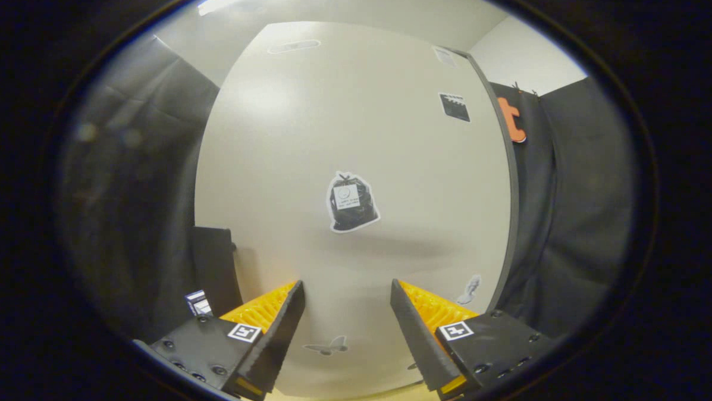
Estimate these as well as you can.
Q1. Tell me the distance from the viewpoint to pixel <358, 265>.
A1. Roughly 138 mm.

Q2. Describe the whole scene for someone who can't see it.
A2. A fisheye view shows two black and yellow gripper fingers pointing towards a large, pale, flat panel with several stickers on it. Dark fabric hangs on both sides, and an orange letter-like shape is visible on the right. The corners of the picture are black around the rounded view.

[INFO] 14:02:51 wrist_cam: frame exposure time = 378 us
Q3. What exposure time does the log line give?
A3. 378 us

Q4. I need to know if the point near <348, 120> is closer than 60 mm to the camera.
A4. No.

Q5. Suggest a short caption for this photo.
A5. Gripper facing a stickered white panel

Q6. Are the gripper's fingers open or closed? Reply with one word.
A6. Open

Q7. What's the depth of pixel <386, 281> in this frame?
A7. I'd say 140 mm.

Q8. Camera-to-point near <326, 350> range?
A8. 130 mm or so.

